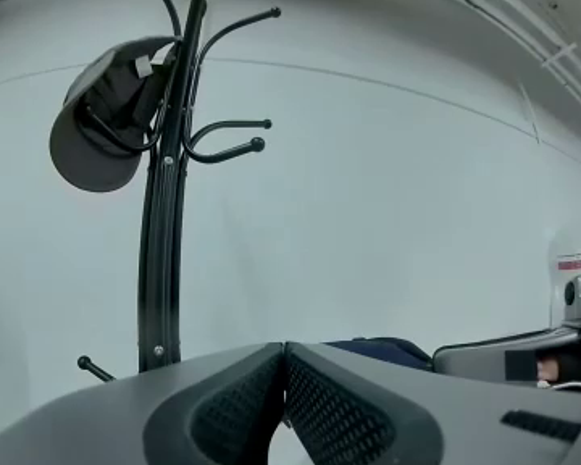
Need to know how much deeper the spot at pixel (326, 21) is than the spot at pixel (226, 299). Roughly is fine. -> approximately 340 millimeters
Estimate depth: the spot at pixel (196, 317). Roughly is fine. -> approximately 808 millimeters
Between the spot at pixel (431, 171) and the stand near (158, 220), which is at greater depth? -> the spot at pixel (431, 171)
So how far away from us is the spot at pixel (420, 92) in this picture? Roughly is fine. -> approximately 1259 millimeters
